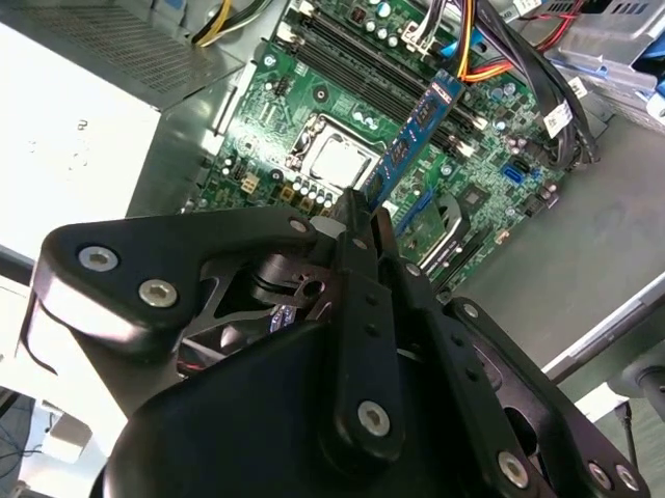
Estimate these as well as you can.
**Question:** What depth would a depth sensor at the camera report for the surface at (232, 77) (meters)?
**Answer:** 0.285

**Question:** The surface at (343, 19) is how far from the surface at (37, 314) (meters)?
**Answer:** 0.266

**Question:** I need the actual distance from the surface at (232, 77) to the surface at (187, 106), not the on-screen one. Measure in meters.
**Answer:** 0.087

